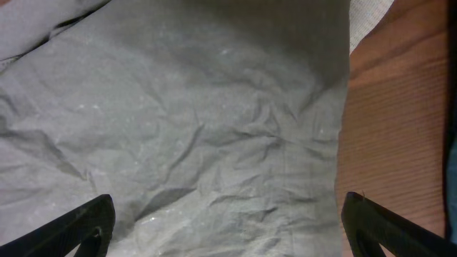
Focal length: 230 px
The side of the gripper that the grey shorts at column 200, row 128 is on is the left.
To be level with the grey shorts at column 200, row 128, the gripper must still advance 0.12 metres.
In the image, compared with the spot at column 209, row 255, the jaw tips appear higher.
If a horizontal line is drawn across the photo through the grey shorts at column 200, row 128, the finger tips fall below it.
